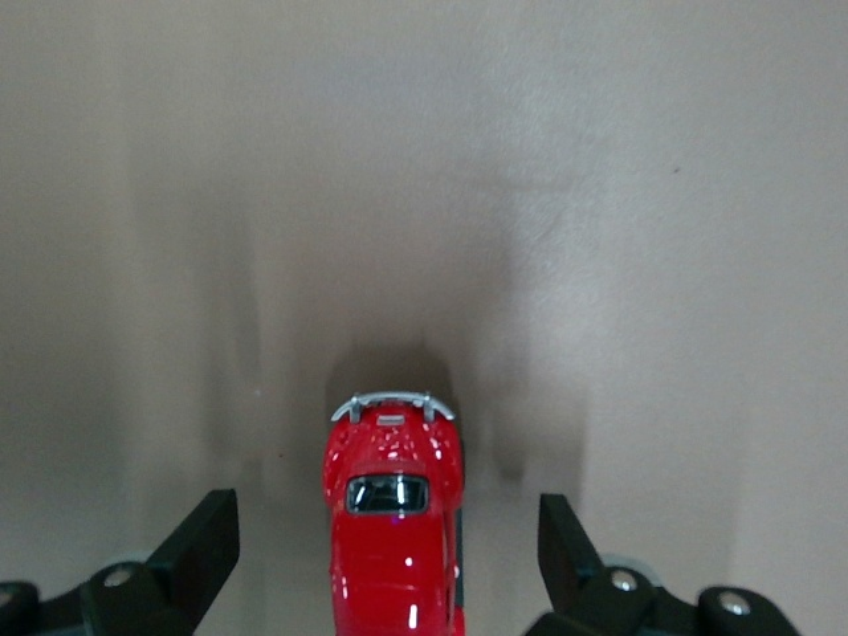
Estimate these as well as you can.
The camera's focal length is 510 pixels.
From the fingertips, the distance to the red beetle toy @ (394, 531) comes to 0.9 inches.
